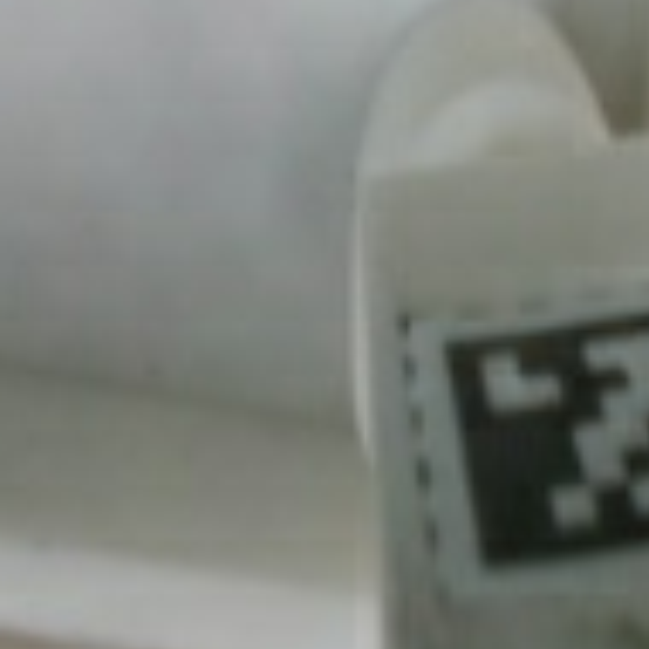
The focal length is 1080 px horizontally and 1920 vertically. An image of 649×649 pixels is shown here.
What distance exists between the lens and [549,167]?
0.316 feet

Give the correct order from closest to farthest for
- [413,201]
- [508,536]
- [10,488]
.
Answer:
[508,536] < [413,201] < [10,488]

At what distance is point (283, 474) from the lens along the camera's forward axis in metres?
0.14

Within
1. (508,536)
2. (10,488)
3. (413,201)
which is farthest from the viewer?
(10,488)

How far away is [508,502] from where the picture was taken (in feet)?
0.22

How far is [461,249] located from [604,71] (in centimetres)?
5.4

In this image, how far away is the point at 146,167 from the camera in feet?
0.45

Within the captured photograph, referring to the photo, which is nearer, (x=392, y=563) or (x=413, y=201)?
(x=392, y=563)

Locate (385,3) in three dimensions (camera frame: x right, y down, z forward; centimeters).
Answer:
(0.8, -2.2, 13.4)

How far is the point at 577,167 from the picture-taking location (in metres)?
0.10

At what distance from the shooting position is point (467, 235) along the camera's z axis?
9.0 cm

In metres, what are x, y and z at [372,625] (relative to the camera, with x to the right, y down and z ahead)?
(0.005, 0.019, 0.122)

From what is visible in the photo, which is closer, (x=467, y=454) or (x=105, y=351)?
(x=467, y=454)

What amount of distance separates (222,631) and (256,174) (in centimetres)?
3.4

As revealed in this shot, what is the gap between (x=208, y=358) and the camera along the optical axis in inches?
5.64

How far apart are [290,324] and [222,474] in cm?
1.5

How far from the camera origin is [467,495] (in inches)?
2.63

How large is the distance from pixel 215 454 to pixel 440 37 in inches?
1.60

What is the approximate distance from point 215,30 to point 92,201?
0.02 metres

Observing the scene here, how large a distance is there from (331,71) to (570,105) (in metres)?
0.04

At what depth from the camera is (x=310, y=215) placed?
0.14 meters

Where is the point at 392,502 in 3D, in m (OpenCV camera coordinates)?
(0.004, 0.006, 0.068)

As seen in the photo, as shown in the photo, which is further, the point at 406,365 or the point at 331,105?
the point at 331,105
